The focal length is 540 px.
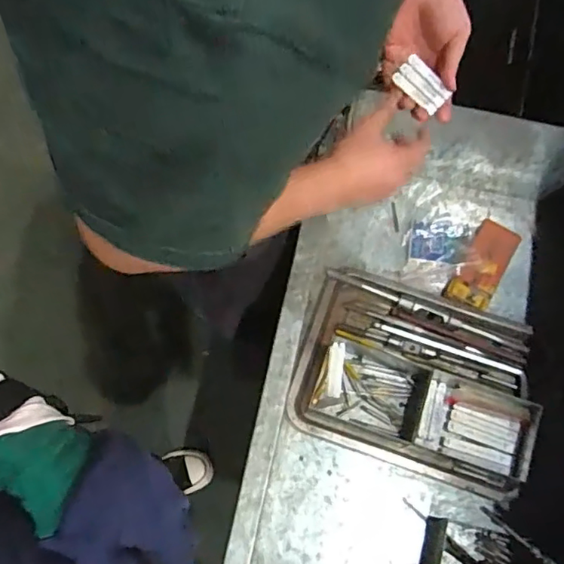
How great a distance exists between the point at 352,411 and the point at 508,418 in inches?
8.42

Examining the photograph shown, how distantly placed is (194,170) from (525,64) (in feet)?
4.322

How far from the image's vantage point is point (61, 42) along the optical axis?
23.9 centimetres

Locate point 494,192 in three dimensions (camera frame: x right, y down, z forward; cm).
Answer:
(33.5, -13.3, 90.7)

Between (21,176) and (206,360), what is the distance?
0.669 meters

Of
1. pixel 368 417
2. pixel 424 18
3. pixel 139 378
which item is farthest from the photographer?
pixel 139 378

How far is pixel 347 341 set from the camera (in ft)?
2.538

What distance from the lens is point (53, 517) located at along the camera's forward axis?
0.994 ft

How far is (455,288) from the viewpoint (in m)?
0.822

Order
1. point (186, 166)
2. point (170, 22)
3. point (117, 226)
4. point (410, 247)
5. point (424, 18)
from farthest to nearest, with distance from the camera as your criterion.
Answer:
point (410, 247) > point (424, 18) > point (117, 226) > point (186, 166) > point (170, 22)

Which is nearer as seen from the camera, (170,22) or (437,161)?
(170,22)

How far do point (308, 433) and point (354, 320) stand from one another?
182 millimetres

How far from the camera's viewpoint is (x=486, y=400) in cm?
74.7

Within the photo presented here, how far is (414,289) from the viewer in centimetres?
82.0

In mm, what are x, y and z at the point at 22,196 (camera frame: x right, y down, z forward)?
(-668, -208, 1423)

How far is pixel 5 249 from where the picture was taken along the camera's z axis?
1.415 metres

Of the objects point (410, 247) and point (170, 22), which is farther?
point (410, 247)

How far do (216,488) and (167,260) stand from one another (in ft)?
3.169

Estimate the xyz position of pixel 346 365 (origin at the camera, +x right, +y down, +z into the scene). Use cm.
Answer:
(9.2, 12.5, 77.6)

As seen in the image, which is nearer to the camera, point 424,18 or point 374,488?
point 424,18

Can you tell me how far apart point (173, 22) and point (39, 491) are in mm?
259

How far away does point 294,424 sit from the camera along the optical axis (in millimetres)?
731

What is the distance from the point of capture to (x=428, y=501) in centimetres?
70.9
